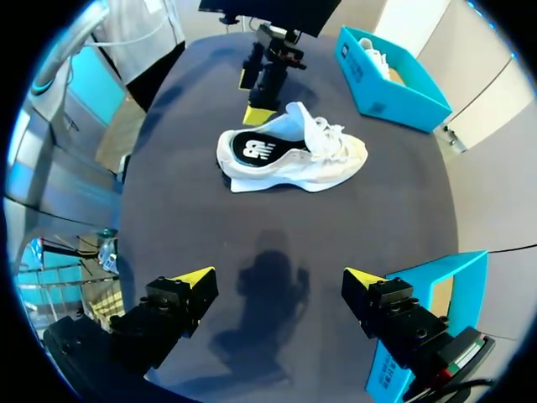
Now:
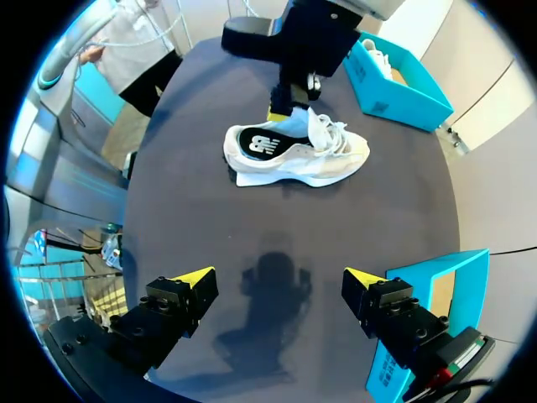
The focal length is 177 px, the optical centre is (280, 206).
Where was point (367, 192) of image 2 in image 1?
[364, 196]
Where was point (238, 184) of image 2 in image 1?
[233, 190]
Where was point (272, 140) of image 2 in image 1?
[267, 145]
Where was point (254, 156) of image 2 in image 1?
[249, 162]
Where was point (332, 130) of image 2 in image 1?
[329, 133]
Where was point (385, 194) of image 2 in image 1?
[383, 197]
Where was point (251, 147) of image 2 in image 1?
[245, 152]
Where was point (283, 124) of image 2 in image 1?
[278, 128]
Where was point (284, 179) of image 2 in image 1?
[279, 184]
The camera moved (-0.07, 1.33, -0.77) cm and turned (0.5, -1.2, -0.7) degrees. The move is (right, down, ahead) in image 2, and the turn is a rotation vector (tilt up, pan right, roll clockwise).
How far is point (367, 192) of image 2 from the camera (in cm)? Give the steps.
In image 1: (364, 196)
Lens distortion: too large to triangulate
Depth ≈ 35.5 cm
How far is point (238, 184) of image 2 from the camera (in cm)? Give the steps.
In image 1: (233, 190)
Lens distortion: small
Without the rotation = (233, 190) rotated by (-0.5, 1.2, 0.7) degrees = (237, 191)
Shift in y = 191 − 184 = 7 px, too small to triangulate
Depth ≈ 34.8 cm
